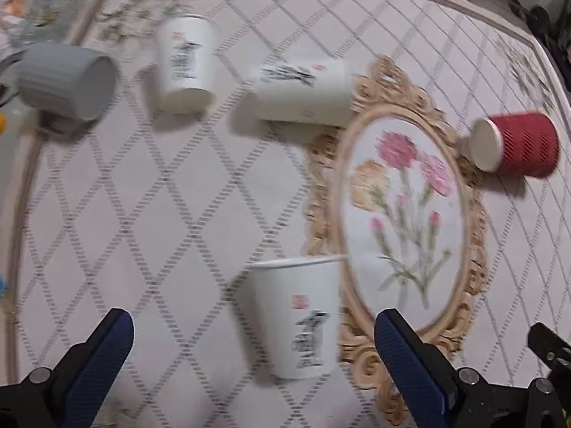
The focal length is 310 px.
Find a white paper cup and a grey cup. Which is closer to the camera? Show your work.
White paper cup: at (297, 317), depth ~ 20.3 cm
Grey cup: at (64, 81), depth ~ 23.6 cm
Compare the depths: 20.3 < 23.6
Closer: white paper cup
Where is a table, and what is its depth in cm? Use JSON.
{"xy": [170, 209], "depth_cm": 28.2}
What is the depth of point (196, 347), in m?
0.26
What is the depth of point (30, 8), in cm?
33.7
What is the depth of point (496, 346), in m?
0.25
